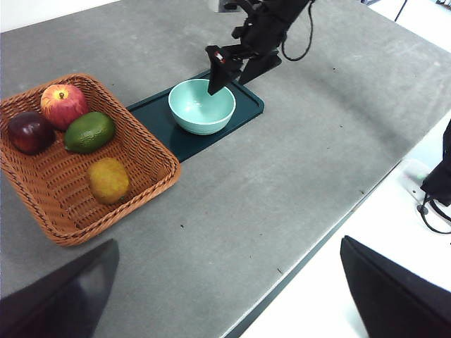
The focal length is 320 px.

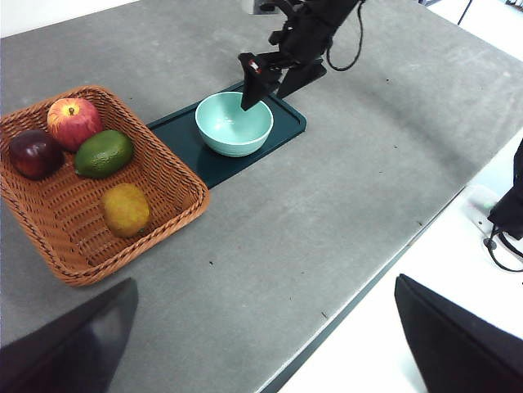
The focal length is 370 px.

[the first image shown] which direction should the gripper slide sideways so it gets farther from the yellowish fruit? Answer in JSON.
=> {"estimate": "right"}
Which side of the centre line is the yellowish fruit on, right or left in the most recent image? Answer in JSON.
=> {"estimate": "left"}
